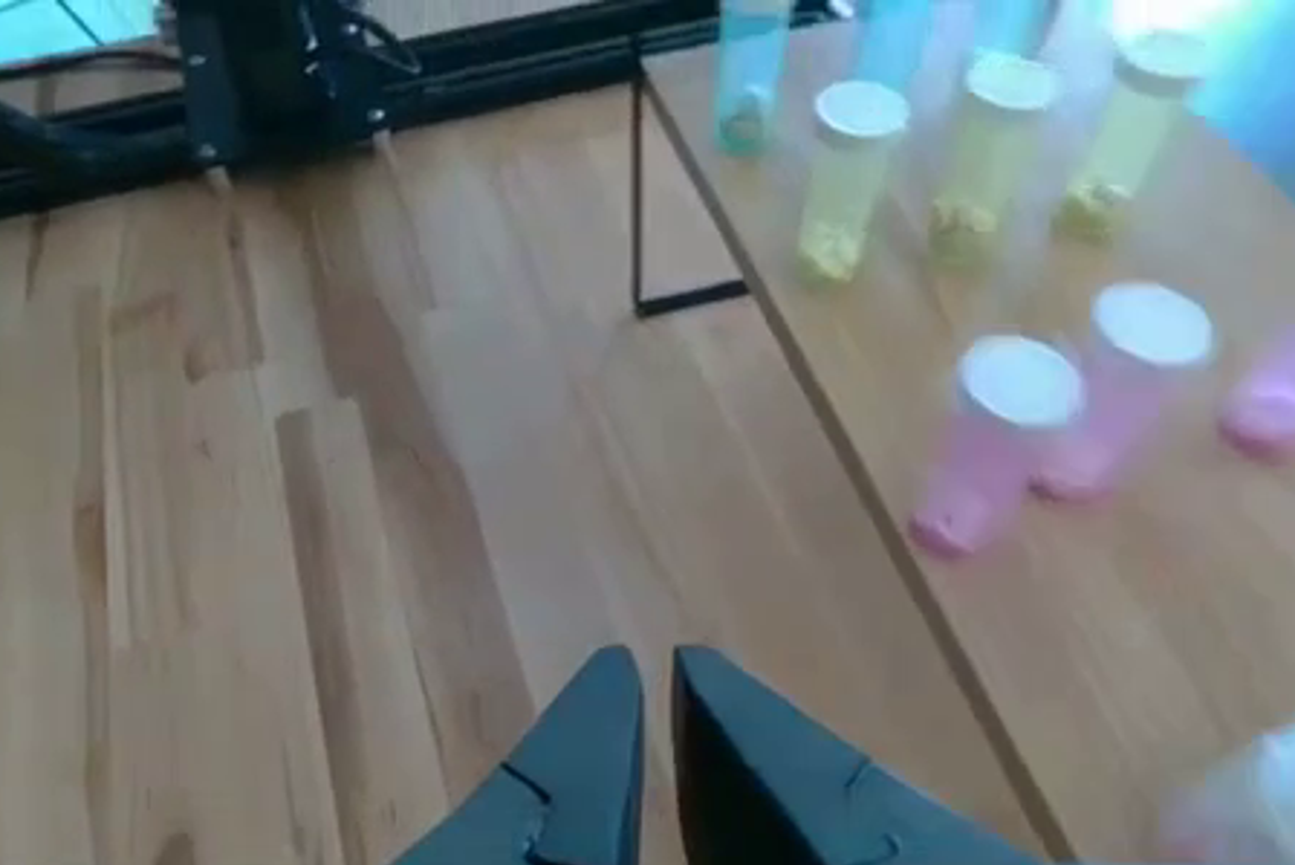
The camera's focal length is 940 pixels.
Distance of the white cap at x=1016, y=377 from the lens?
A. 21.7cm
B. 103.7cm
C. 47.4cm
A.

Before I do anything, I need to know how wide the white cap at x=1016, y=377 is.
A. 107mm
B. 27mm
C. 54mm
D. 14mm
B.

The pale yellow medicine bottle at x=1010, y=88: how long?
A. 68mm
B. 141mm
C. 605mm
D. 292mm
A.

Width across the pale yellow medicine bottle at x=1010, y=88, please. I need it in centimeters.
2.6cm.

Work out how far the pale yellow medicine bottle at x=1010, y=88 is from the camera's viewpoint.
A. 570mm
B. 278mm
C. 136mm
B.

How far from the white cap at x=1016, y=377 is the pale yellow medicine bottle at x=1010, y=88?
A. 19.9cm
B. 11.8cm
B.

